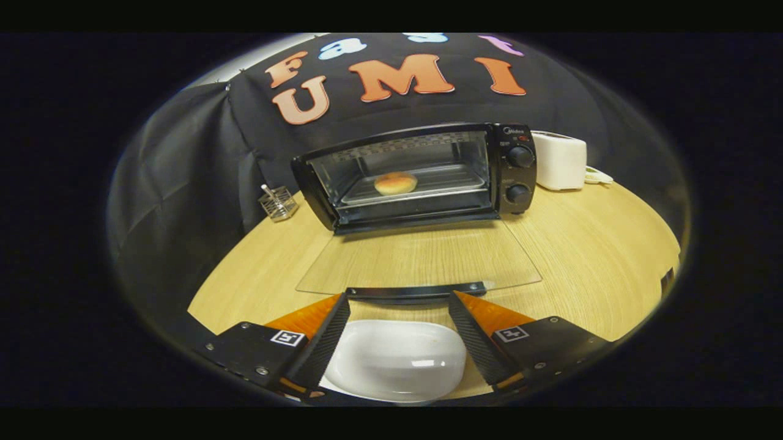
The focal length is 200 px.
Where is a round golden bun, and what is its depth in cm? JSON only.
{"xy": [396, 183], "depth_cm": 31.0}
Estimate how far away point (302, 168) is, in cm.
25.6
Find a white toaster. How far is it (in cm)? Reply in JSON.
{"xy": [560, 161], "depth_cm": 27.0}
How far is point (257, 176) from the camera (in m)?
0.78
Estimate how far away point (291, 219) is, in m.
0.49
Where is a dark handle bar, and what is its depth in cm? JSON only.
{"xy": [416, 291], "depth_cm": 20.0}
